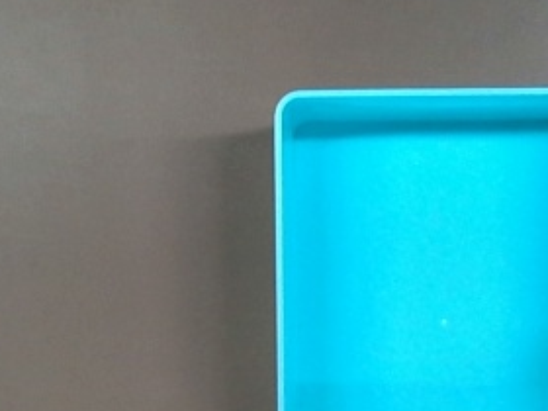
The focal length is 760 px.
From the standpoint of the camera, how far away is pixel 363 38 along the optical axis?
0.55m

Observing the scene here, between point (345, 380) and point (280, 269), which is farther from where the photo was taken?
point (345, 380)

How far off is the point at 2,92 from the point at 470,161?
338 millimetres

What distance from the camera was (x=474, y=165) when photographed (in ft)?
1.79

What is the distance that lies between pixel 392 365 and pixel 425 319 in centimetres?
4.1

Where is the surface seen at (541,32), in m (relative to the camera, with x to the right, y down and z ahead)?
(0.185, -0.119, 0.545)

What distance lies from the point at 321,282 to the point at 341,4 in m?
0.20

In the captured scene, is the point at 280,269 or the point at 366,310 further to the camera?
the point at 366,310

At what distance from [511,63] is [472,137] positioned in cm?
5.7

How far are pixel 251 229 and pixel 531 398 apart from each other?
0.793 feet

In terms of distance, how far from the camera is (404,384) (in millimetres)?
551

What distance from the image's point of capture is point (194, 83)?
1.814ft

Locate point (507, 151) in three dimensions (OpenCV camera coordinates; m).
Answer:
(0.165, -0.037, 0.545)

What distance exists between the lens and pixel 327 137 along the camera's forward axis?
54.9 cm

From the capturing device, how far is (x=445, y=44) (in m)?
0.55

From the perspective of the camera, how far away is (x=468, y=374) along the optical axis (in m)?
0.55

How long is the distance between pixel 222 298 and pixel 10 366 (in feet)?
0.56

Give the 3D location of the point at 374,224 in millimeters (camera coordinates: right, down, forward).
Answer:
(73, 14, 549)

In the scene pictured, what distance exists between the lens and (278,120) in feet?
1.46

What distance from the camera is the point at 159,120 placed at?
1.819 ft
